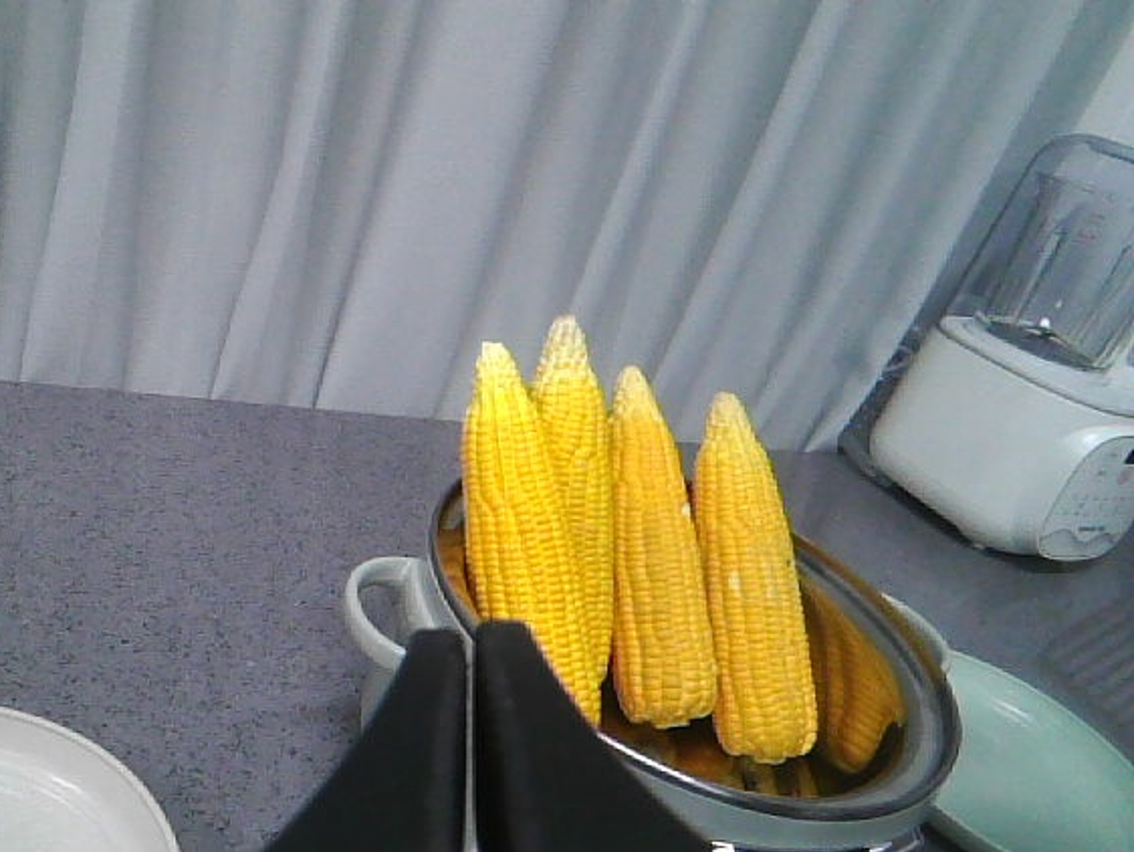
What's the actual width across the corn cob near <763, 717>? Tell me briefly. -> Somewhere near 0.043 meters.
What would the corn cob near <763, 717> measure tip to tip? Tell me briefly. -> Around 0.180 meters, longest side.
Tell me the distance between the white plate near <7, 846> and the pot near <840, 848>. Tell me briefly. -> I get 0.309 meters.
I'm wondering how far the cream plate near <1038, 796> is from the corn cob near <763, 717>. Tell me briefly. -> 0.265 meters
